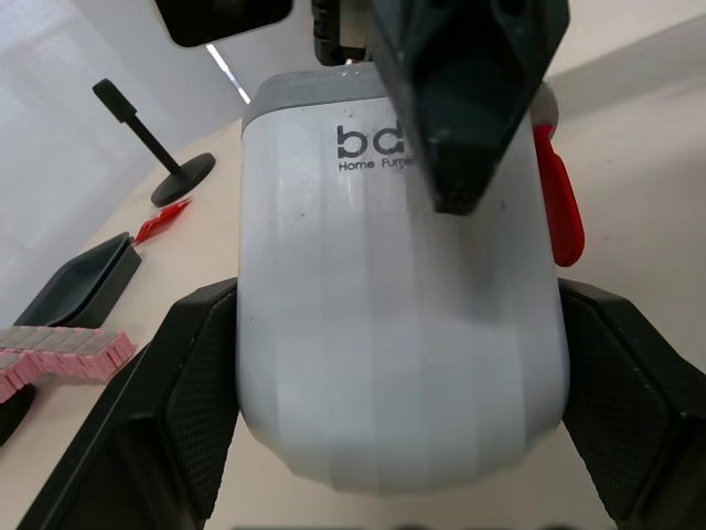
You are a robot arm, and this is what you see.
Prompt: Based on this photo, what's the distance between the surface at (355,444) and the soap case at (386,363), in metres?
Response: Roughly 0.013 m.

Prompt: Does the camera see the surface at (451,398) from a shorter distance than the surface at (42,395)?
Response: Yes.

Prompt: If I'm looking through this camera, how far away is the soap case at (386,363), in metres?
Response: Roughly 0.069 m.

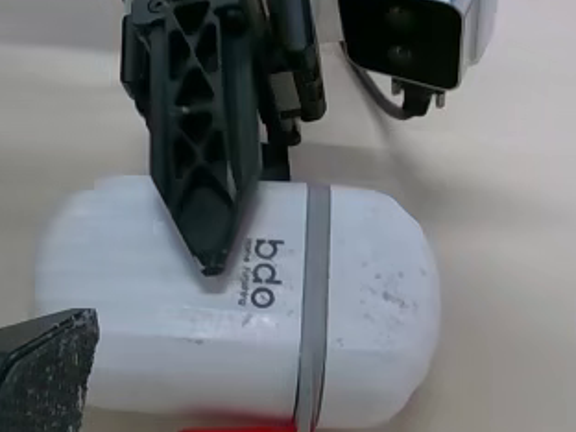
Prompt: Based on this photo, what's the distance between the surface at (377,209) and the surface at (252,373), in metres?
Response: Roughly 0.058 m.

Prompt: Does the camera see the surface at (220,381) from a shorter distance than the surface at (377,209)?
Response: Yes.

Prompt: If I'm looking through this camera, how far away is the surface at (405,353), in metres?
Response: Roughly 0.169 m.

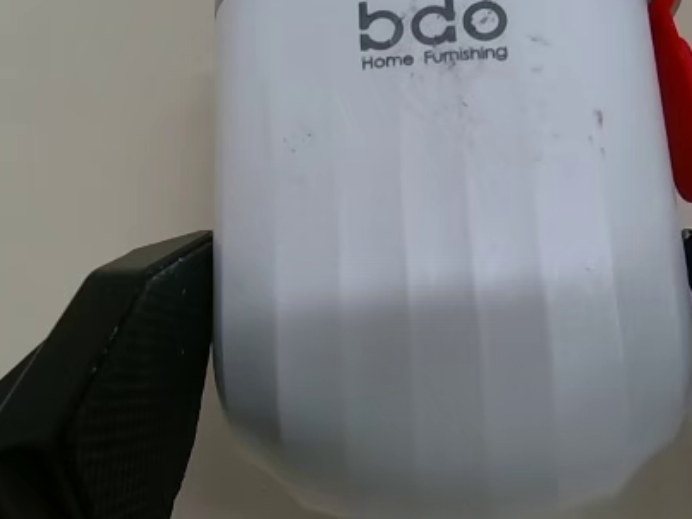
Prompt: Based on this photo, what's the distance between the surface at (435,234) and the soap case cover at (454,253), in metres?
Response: Roughly 0.003 m.

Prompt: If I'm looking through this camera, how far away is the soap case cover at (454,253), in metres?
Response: Roughly 0.078 m.

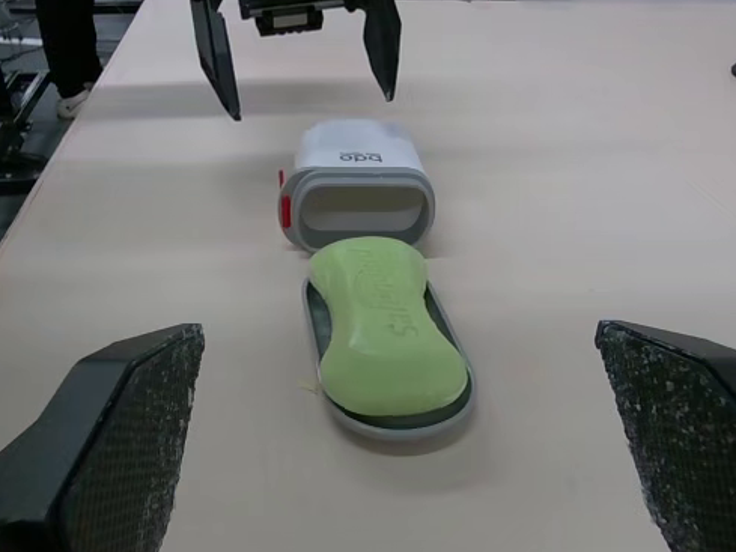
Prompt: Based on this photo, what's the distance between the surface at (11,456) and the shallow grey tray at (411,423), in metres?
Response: Roughly 0.144 m.

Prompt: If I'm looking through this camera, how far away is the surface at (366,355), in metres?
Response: Roughly 0.195 m.

